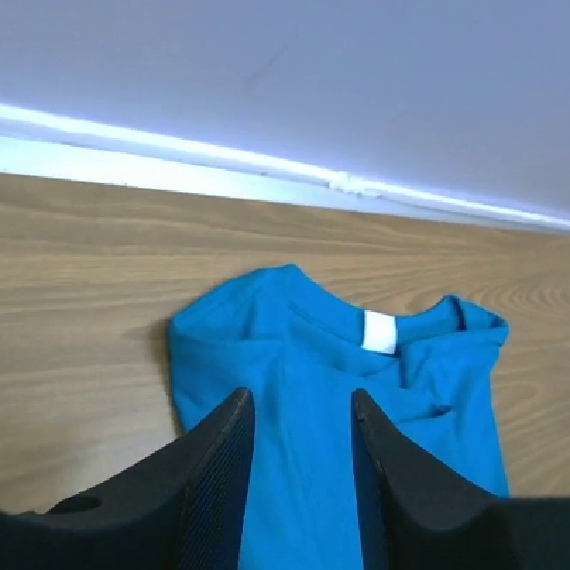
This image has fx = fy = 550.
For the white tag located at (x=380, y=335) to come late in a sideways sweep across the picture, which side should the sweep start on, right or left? left
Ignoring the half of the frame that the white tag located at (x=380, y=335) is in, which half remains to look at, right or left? left
